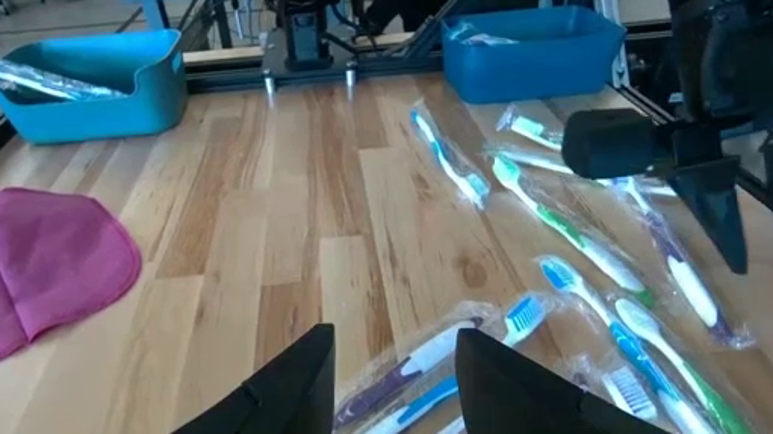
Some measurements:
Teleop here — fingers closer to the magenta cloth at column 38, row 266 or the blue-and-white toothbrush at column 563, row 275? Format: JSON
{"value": "blue-and-white toothbrush"}
